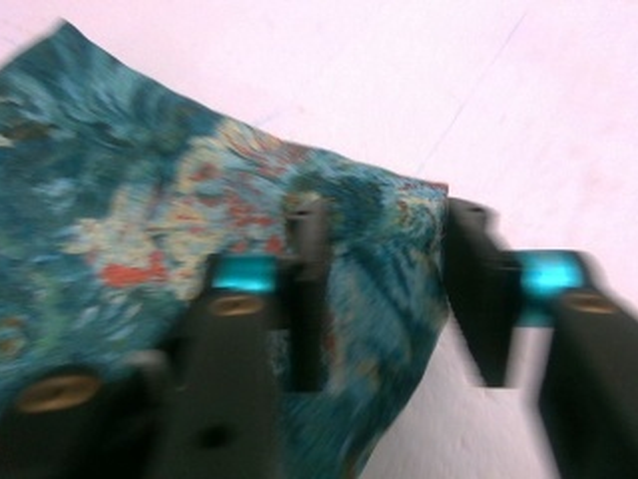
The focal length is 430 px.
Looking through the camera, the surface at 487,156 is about 6.7 inches away.
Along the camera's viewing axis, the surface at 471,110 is 7.2 inches out.
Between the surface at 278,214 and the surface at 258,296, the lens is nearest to the surface at 258,296.
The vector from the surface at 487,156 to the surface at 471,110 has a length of 1.0 inches.
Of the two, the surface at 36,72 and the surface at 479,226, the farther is the surface at 36,72.
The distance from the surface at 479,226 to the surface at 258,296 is 2.0 inches.
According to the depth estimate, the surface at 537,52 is 7.7 inches from the camera.
